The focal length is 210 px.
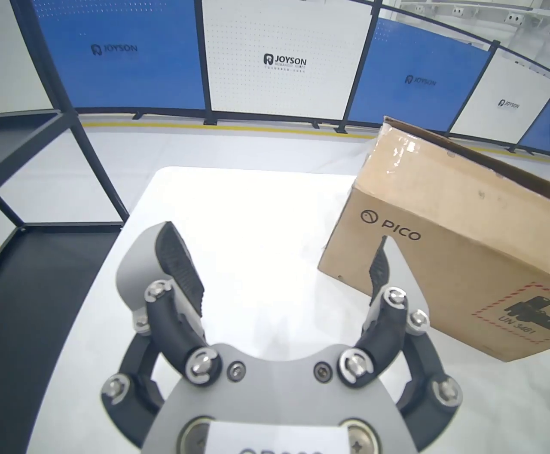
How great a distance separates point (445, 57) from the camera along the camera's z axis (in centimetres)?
198.0

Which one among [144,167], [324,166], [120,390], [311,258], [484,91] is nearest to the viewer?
[120,390]

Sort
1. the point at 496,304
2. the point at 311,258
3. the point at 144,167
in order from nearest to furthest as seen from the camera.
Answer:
the point at 496,304 → the point at 311,258 → the point at 144,167

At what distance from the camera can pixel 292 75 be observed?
79.11 inches

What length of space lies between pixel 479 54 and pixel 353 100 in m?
1.49

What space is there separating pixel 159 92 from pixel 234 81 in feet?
2.39

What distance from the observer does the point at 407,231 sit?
8.29 inches

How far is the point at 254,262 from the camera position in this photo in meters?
0.34

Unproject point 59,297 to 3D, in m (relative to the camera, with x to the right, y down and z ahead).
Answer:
(-0.564, 0.179, 0.484)

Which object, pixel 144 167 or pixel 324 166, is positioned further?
pixel 324 166

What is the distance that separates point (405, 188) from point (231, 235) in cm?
27.2

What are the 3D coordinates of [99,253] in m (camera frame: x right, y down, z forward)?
(-0.530, 0.076, 0.576)

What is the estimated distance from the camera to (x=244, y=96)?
2072 mm

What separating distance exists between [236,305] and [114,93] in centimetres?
256.4

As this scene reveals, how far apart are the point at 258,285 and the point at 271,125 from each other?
2391 millimetres

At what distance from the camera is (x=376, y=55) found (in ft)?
6.44

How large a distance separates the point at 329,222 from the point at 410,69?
105.66 inches

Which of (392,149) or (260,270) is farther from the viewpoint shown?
(260,270)

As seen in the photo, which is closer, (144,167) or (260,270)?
(260,270)

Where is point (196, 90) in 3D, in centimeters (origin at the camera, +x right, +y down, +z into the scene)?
(-82.4, -133.0, 194.3)

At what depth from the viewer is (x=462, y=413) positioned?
0.22 metres

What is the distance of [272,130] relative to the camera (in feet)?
7.42

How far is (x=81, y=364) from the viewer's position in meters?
0.21
